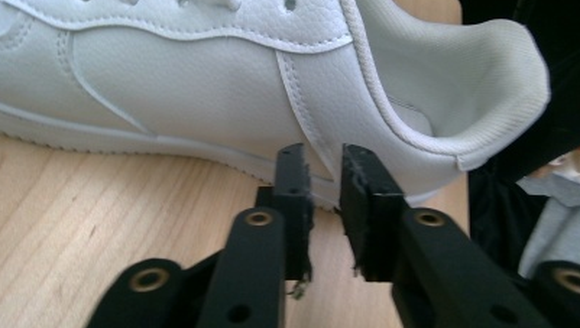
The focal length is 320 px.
> Estimate how far from the lens the surface at column 381, row 140 is. I need it in centimeters. Return JSON.
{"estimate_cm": 11.6}
> which one closer to camera, the surface at column 217, row 71 or the surface at column 465, row 42? Return JSON.
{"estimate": "surface at column 217, row 71"}
> Please report the distance between the lens and the surface at column 411, row 192. I need it in centimeters. Return JSON.
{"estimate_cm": 13.6}
> The surface at column 316, row 140 is how far from the camera, in centimeters? Return JSON.
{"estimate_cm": 12.2}
> i need the depth for the surface at column 274, row 33
I need it in centimeters. Return JSON.
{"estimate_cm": 9.9}
